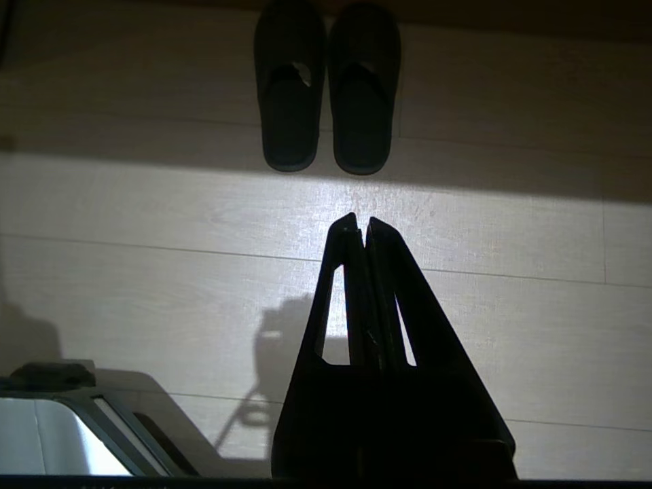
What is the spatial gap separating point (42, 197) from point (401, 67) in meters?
0.565

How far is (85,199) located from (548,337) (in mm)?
686

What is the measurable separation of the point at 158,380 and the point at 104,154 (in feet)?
1.101

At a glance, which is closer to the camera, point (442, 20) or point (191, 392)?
point (191, 392)

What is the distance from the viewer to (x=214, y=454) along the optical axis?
1.888ft

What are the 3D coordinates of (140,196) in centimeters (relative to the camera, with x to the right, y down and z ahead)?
(-26.9, -7.0, 63.4)

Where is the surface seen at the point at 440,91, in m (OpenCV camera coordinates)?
(0.173, -0.233, 0.663)

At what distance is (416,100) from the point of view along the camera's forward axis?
2.164ft

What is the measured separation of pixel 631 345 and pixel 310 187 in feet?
1.654

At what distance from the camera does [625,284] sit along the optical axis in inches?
24.30

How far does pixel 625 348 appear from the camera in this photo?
23.72 inches

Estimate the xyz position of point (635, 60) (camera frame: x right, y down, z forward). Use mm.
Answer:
(485, -288, 676)

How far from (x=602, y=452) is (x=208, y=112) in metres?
0.730

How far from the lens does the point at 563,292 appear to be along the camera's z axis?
0.615m

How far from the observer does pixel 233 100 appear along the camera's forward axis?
0.659 m

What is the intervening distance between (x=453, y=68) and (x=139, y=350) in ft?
2.025

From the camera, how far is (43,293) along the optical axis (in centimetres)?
60.8

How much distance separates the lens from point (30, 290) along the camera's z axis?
23.98 inches

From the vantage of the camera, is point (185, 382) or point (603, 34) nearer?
point (185, 382)

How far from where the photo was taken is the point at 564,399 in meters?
0.590
